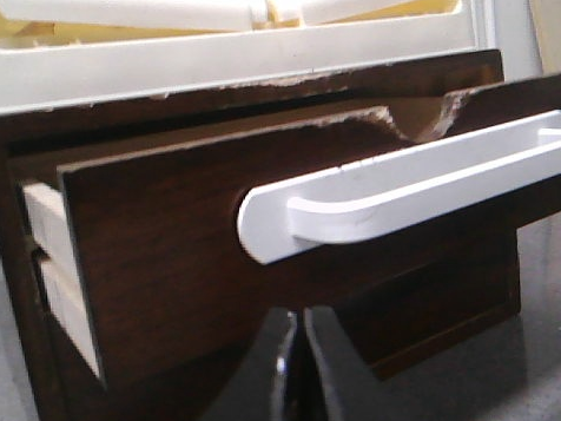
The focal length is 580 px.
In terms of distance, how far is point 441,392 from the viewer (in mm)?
375

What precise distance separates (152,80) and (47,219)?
101 mm

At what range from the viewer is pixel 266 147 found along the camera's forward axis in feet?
0.724

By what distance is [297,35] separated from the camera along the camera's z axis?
33.4cm

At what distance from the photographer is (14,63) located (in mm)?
265

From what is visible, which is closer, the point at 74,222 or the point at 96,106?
the point at 74,222

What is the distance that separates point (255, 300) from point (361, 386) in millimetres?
145

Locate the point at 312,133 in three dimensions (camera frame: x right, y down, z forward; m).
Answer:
(0.013, -0.031, 0.231)

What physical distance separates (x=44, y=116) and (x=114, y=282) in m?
0.111

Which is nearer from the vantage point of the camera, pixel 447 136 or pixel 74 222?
pixel 74 222

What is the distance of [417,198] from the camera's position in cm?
22.1

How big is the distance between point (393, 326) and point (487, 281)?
3.63 inches

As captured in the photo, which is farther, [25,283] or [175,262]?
[25,283]

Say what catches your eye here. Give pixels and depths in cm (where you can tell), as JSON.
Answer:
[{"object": "white plastic tray", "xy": [202, 56], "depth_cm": 30.7}, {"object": "long white bar handle", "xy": [416, 177]}]

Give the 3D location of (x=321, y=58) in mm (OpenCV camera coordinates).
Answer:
(24, -91, 343)

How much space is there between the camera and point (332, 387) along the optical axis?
0.272ft

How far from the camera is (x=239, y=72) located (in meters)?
0.319

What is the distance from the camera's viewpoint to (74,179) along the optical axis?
183 millimetres
